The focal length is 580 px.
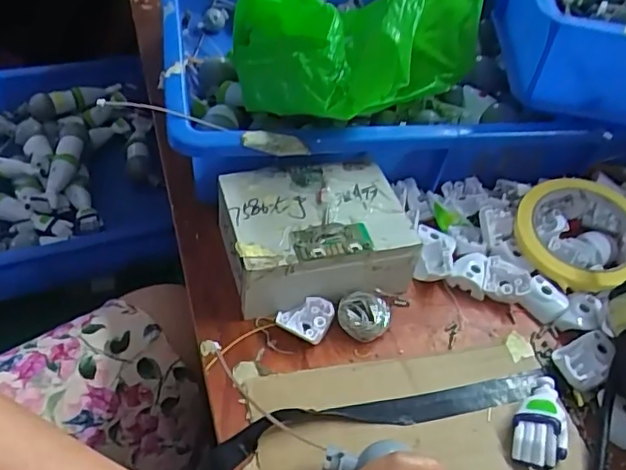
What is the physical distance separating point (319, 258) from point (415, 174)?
0.15 meters

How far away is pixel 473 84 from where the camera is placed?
50.6cm

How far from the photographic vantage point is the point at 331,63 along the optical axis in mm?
397

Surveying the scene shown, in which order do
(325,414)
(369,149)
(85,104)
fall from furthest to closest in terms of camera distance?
(85,104) → (369,149) → (325,414)

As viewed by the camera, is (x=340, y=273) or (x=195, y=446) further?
(x=195, y=446)

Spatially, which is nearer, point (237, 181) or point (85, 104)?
point (237, 181)

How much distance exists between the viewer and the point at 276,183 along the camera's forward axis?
0.41 metres

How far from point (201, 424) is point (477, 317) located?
23.3 cm

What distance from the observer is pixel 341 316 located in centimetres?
38.1

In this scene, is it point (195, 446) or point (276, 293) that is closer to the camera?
point (276, 293)

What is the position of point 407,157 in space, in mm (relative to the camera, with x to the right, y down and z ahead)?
(74, -60, 453)

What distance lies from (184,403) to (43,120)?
21.38 inches

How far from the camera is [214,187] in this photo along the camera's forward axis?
43.1 centimetres

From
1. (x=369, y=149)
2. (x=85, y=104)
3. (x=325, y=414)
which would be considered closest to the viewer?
(x=325, y=414)

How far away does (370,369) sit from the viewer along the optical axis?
0.37m

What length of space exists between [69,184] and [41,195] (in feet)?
0.12

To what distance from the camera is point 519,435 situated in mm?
333

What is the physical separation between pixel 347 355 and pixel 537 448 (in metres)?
0.12

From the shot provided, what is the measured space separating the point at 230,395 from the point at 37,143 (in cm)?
53.8

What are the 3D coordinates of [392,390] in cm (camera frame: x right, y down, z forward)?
(4.9, 9.5, 35.5)

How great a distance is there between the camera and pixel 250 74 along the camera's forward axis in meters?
0.47

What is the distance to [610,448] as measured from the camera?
345 millimetres

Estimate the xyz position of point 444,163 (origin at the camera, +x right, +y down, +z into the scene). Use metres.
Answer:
(0.104, -0.056, 0.458)
